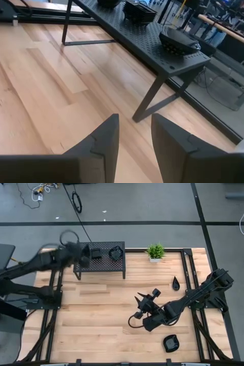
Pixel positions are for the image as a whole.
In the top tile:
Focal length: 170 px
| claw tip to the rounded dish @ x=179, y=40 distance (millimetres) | 283 |
